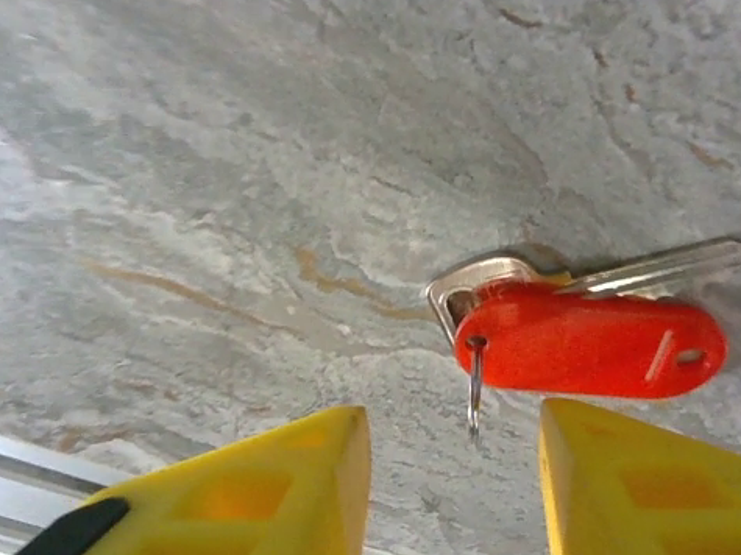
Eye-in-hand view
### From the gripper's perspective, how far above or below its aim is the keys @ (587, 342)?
Up: 0.4 centimeters

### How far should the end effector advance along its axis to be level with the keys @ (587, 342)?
1.7 centimeters

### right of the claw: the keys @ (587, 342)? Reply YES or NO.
YES

